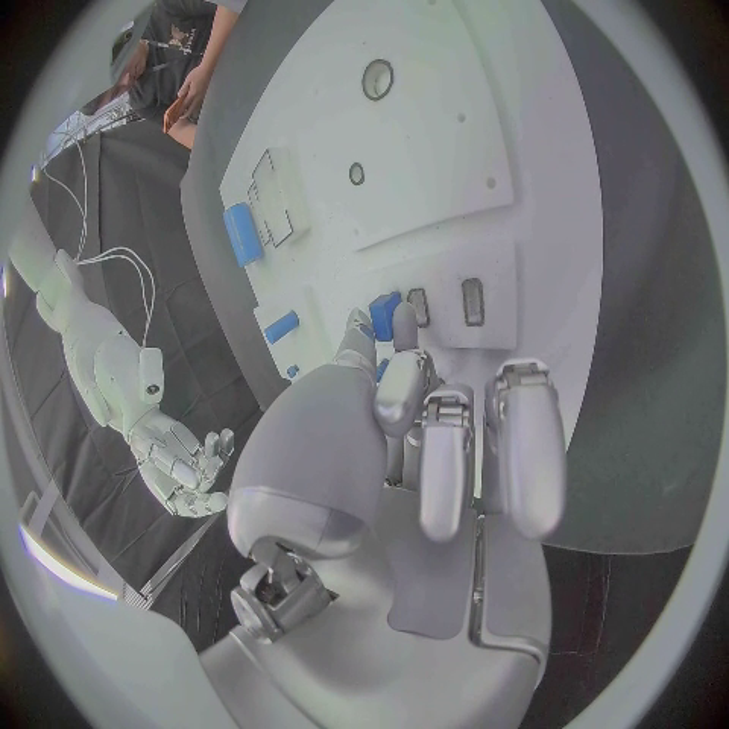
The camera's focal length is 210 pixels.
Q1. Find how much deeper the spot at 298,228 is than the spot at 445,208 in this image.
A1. 0.06 m

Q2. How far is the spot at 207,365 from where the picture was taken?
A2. 0.90 m

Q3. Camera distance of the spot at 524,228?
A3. 0.08 m

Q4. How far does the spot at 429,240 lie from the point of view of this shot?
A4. 0.12 m

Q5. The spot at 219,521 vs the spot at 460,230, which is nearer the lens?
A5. the spot at 460,230

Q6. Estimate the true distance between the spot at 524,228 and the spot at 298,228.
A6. 0.17 m

